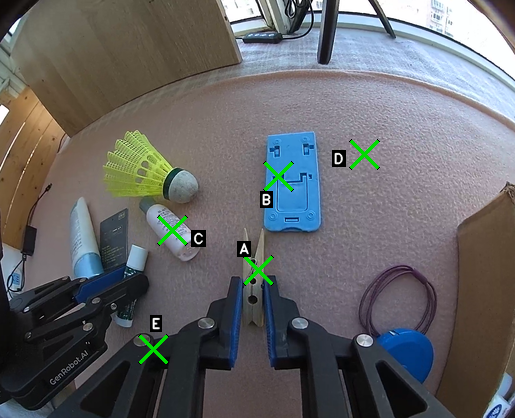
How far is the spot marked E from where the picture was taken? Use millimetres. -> 58 millimetres
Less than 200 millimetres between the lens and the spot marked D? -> Yes
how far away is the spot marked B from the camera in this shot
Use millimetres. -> 145 millimetres
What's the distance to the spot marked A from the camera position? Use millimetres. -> 123 millimetres
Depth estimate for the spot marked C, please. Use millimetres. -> 137 millimetres
